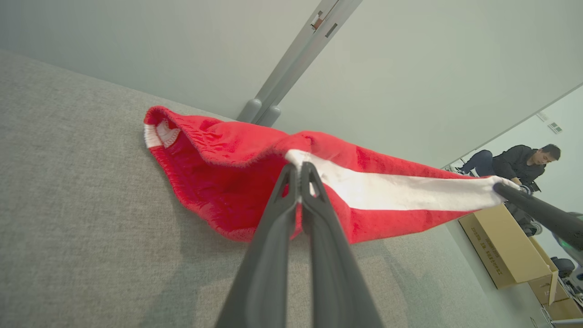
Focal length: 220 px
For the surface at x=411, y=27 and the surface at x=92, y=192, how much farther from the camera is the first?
385 mm.
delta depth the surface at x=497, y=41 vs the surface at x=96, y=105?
430 mm.
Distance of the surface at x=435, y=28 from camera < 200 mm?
No.
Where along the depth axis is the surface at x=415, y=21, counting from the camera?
531 mm.
